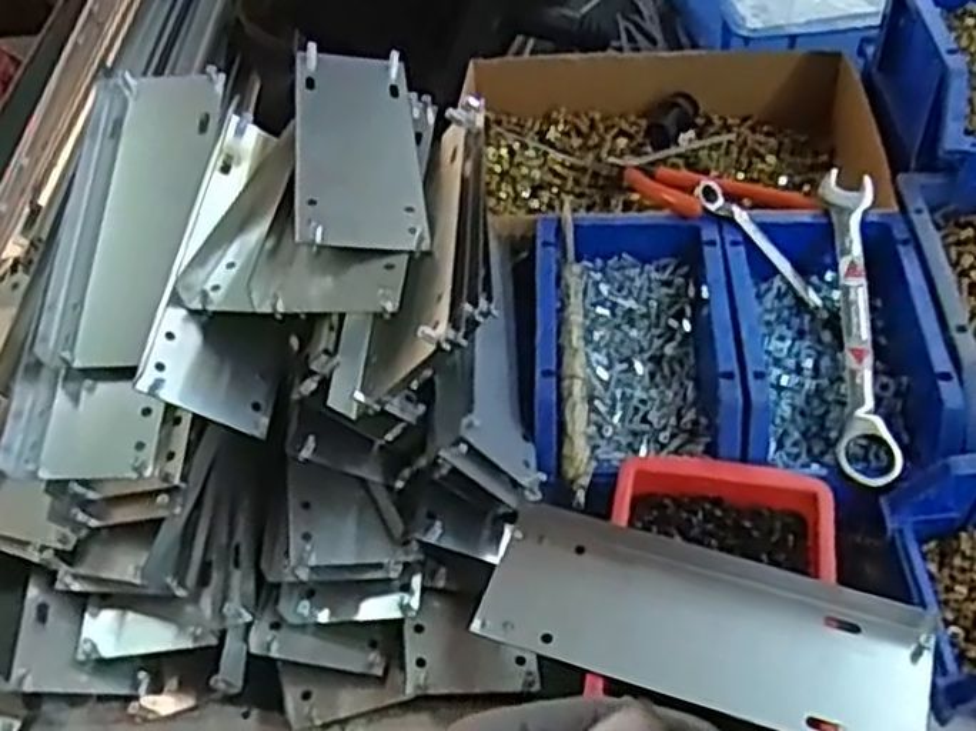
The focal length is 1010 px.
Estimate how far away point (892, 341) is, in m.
0.502
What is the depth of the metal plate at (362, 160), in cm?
52.3
